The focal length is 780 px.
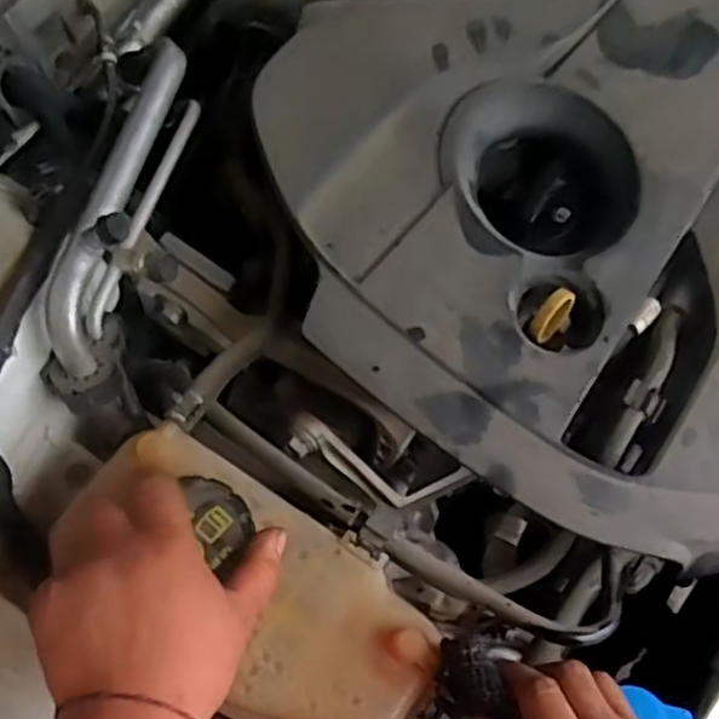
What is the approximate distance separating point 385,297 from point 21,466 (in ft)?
0.79

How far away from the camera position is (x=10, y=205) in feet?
1.67

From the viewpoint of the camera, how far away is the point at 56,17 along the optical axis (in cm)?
55.2

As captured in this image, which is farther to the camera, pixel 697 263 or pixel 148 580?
pixel 697 263

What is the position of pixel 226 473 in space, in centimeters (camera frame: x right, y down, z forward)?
(-7.9, 7.1, 45.4)

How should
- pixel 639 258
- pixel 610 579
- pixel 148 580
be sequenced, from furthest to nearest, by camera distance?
pixel 639 258 → pixel 610 579 → pixel 148 580

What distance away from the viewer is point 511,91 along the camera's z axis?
53.6 cm

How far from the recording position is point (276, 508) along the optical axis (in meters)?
0.44

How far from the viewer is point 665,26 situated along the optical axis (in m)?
0.58

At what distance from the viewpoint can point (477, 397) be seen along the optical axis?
455 mm

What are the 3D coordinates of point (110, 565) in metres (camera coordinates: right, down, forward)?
(-0.115, 0.097, 0.345)

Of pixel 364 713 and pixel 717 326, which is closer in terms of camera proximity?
pixel 364 713

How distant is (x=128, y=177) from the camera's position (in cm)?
48.3

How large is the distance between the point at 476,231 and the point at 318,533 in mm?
205

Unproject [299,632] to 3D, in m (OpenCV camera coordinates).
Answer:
(-0.034, 0.154, 0.410)

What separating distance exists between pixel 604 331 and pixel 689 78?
19.2 cm

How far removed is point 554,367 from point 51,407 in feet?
1.01

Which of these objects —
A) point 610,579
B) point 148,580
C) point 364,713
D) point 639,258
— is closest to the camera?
point 148,580

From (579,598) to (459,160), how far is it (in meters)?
0.31

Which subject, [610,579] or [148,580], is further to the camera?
[610,579]

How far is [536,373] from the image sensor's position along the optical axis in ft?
1.52

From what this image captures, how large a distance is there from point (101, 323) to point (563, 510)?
298 millimetres

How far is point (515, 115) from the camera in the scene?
543 millimetres
